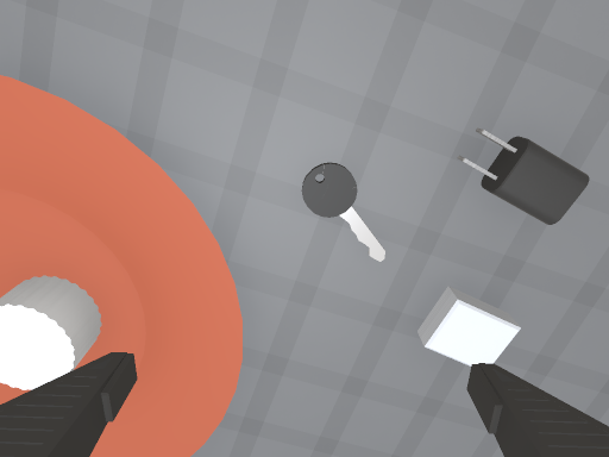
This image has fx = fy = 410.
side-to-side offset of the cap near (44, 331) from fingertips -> Looks like 11 cm to the left.
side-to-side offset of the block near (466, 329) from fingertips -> Looks like 8 cm to the right.
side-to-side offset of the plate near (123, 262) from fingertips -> Looks like 8 cm to the left.
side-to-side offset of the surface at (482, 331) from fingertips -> Looks like 8 cm to the right.
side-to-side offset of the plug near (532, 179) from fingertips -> Looks like 9 cm to the right.
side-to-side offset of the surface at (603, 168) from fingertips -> Looks like 13 cm to the right.
